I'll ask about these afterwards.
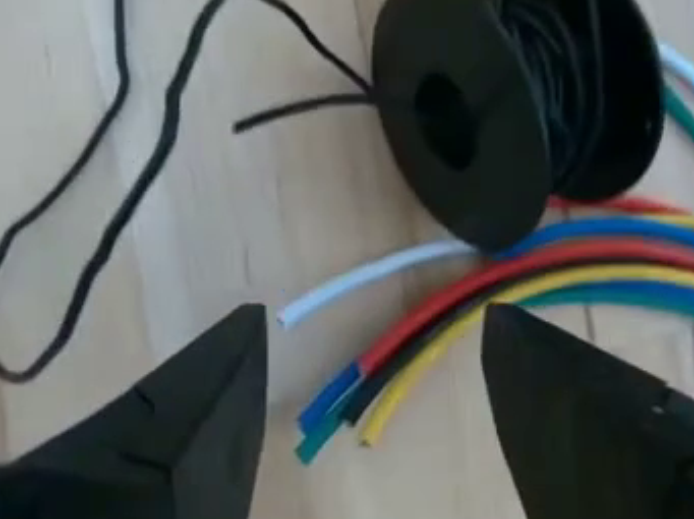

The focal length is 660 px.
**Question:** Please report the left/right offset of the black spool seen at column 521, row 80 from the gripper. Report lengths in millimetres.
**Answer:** right 33

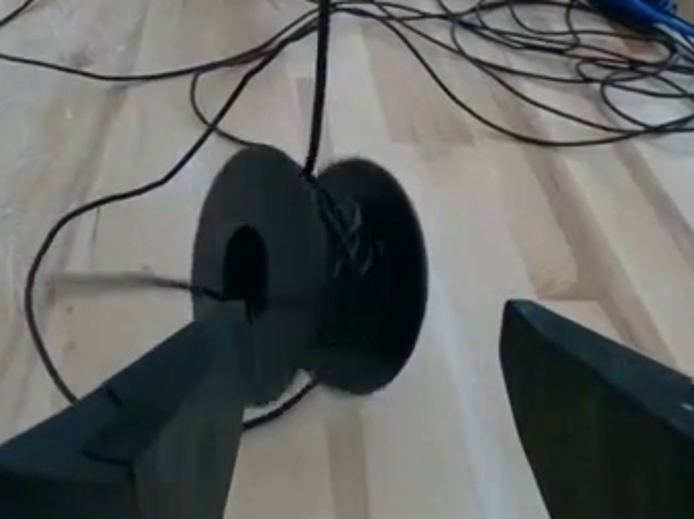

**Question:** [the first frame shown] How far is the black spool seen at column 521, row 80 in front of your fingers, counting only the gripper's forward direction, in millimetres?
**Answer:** 44

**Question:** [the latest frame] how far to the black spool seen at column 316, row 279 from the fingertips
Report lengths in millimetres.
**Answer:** 49

